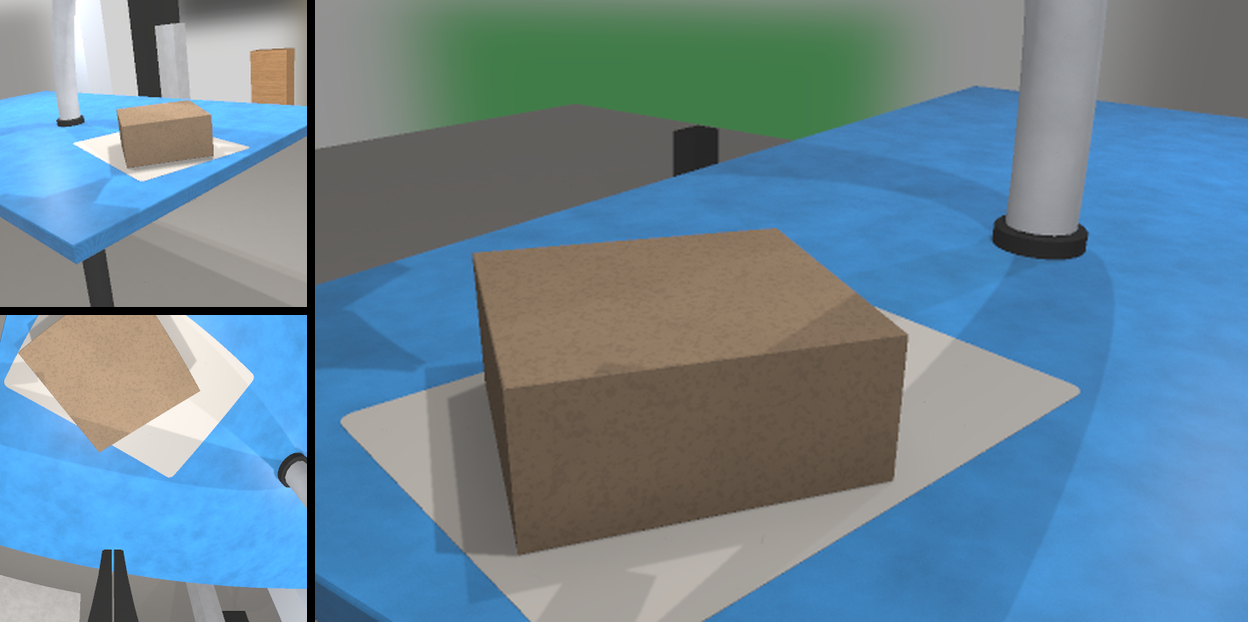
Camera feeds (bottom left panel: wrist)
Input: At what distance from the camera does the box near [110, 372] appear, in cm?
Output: 36.0 cm.
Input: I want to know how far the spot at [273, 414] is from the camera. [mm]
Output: 538 mm.
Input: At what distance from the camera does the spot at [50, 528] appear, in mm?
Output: 608 mm.
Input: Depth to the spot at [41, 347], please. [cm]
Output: 32.3 cm.
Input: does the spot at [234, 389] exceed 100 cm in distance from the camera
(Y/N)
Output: N.
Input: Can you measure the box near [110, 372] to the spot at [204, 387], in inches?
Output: 7.8 in.
